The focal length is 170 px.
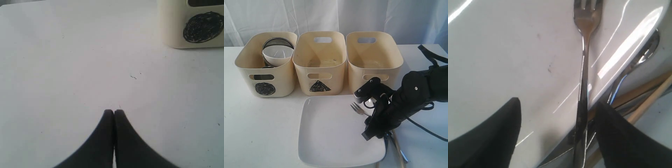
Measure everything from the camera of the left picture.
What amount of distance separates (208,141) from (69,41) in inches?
14.17

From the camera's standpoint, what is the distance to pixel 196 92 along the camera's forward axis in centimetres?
27.9

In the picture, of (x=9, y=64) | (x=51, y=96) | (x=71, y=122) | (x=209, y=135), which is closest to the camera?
(x=209, y=135)

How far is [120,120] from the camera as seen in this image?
0.100 metres

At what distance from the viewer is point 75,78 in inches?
13.48

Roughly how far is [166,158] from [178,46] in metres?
0.223

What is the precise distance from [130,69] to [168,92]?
8.7 centimetres

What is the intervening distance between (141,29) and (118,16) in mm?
91

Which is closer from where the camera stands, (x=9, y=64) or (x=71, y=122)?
(x=71, y=122)

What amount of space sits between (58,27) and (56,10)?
107 mm

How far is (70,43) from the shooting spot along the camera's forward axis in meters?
0.429

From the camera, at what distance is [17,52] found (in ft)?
1.426

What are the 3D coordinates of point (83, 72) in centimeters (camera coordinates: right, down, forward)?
(-5.6, -0.7, 35.1)

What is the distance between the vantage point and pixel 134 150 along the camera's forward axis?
0.070 metres

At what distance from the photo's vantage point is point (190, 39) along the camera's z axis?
0.330 meters

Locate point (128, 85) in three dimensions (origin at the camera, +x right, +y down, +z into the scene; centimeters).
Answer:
(3.0, 1.7, 31.0)

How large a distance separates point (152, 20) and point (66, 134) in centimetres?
34.6

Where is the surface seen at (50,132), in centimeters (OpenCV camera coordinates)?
(-9.1, 8.4, 26.0)

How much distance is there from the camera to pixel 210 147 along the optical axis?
0.215 m

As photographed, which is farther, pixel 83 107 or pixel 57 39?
pixel 57 39

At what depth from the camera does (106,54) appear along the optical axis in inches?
15.11

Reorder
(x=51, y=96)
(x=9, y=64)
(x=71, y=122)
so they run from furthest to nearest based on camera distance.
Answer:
(x=9, y=64), (x=51, y=96), (x=71, y=122)

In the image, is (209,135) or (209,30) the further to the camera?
(209,30)
